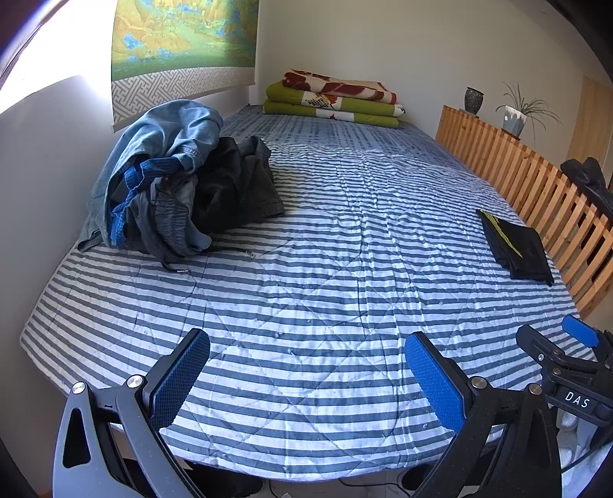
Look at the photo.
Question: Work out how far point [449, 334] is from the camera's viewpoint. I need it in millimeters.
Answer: 313

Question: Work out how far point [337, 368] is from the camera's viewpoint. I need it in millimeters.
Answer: 276

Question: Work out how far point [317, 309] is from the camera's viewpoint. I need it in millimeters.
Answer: 337

